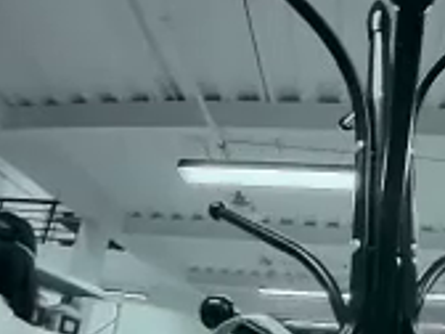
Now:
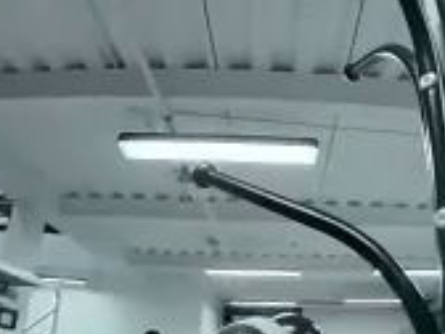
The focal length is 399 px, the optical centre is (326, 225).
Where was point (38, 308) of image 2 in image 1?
[99, 318]
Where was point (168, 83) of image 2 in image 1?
[222, 114]
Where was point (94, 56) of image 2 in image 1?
[155, 89]
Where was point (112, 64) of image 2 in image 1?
[172, 97]
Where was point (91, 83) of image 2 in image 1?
[153, 114]
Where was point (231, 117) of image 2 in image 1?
[283, 146]
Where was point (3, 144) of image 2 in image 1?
[73, 167]
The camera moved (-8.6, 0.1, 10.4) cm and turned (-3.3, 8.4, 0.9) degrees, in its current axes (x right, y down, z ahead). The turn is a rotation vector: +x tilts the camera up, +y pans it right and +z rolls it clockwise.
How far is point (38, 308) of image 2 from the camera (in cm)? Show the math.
In image 1: (99, 318)
Lens distortion: too large to triangulate
Depth ≈ 290.2 cm
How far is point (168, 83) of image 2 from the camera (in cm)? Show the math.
In image 1: (222, 114)
Lens distortion: too large to triangulate
Depth ≈ 204.6 cm
